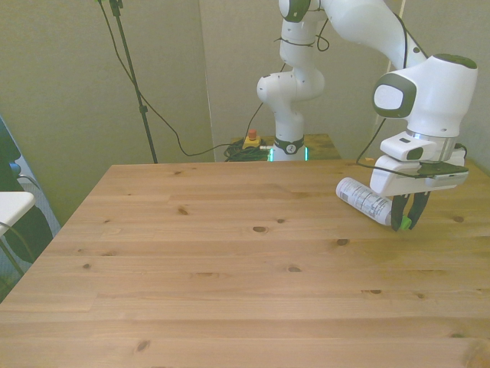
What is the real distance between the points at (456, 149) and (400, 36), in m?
0.275
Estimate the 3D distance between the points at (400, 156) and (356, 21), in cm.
32.7
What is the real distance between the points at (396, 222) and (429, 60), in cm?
31.9
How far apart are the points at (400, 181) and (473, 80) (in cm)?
19.9
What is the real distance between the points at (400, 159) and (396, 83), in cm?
14.4
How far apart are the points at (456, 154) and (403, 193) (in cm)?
12.7
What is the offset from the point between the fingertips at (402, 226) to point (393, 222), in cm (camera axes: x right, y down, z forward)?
-2.3, -0.9, -0.8
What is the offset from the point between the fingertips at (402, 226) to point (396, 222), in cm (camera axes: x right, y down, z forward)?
-2.2, -1.0, -1.6
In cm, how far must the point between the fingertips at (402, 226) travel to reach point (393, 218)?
3.4
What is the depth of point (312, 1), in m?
0.744
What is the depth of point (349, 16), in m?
0.648
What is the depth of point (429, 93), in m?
0.515
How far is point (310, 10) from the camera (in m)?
0.770
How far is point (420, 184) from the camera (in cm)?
59.0
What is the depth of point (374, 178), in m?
0.582
